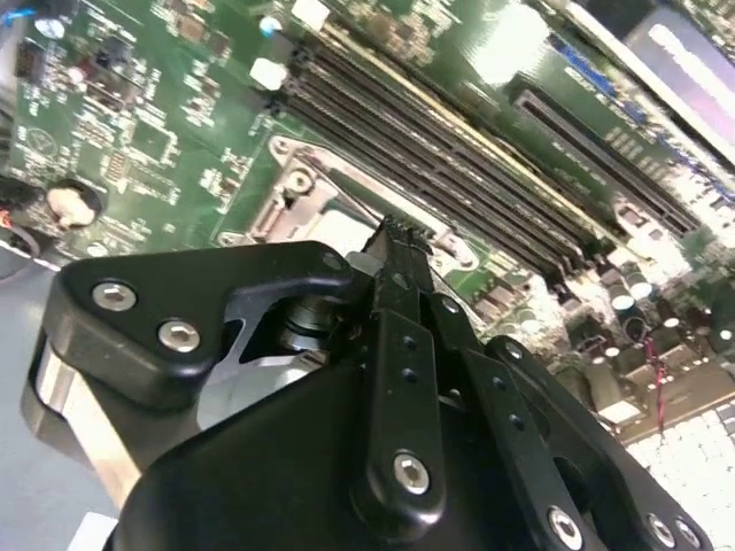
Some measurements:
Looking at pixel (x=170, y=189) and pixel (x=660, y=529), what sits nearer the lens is pixel (x=660, y=529).
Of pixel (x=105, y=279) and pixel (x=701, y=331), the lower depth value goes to pixel (x=105, y=279).
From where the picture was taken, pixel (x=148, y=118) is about 17.6 centimetres away.
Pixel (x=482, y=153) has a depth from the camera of 16.8 centimetres.
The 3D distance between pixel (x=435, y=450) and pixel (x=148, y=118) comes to 16.7 centimetres.
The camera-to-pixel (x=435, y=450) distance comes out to 6.8 centimetres.
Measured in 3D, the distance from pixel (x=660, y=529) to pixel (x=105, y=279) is 10.1 centimetres.
